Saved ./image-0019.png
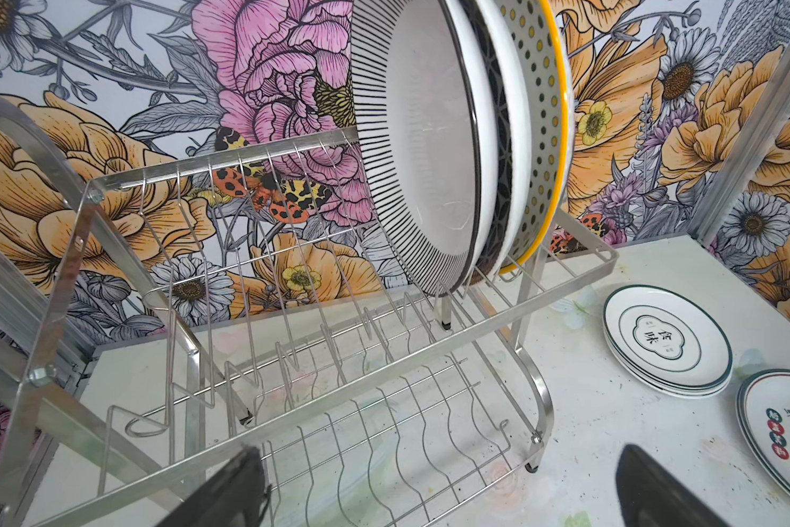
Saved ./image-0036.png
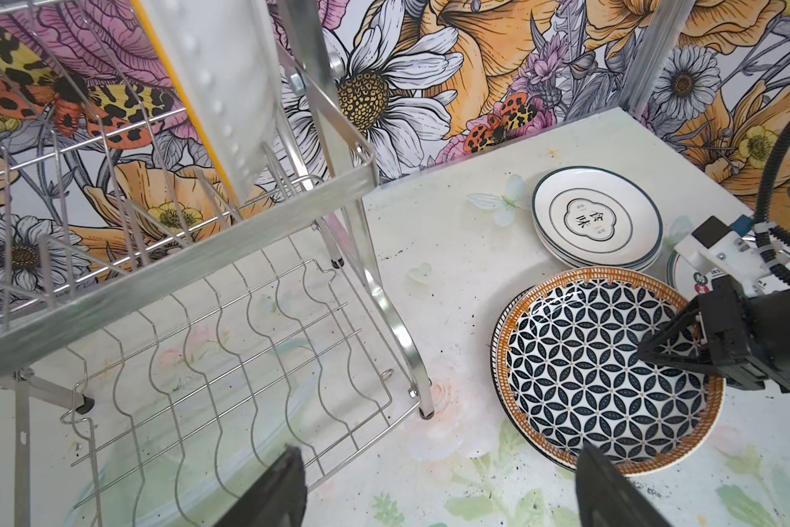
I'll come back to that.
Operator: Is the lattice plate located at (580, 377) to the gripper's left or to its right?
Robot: right
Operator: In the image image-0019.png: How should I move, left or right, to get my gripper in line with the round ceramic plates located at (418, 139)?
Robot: left
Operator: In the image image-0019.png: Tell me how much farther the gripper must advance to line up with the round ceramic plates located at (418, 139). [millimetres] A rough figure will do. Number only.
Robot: 246
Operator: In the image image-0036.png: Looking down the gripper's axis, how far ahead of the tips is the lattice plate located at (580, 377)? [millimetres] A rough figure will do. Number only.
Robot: 237
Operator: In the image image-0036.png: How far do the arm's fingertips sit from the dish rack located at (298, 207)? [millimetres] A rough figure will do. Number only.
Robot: 84
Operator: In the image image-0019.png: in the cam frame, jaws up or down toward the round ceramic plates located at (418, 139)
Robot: up
